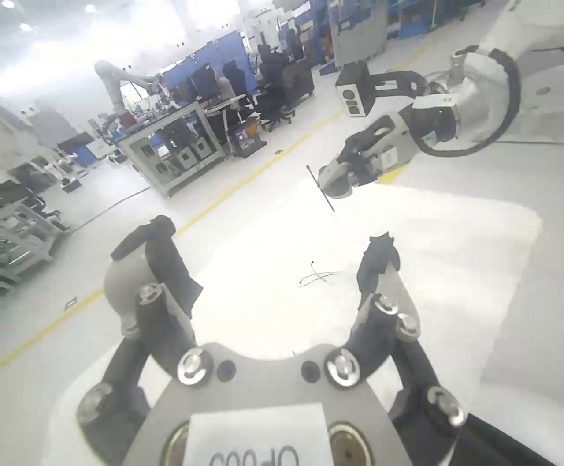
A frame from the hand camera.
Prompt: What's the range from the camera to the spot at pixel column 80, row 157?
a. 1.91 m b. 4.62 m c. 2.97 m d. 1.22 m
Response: b

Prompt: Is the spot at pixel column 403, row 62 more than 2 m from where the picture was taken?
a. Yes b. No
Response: a

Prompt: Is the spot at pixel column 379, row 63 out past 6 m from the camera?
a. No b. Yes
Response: a

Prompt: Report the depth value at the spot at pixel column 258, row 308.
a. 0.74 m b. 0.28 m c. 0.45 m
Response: c

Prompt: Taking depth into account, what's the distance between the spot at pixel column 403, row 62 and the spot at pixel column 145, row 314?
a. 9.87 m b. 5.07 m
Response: b

